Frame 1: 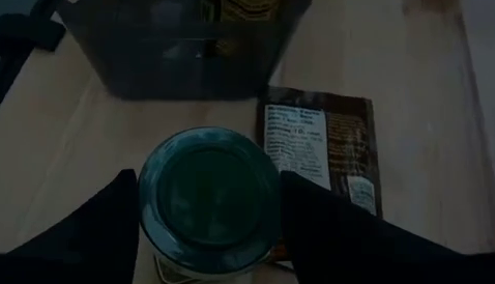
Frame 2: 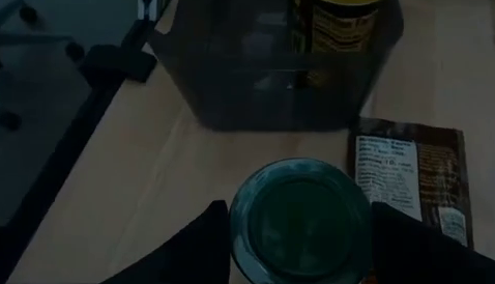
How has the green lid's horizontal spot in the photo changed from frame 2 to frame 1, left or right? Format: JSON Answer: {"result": "left"}
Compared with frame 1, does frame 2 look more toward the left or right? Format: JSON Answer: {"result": "left"}
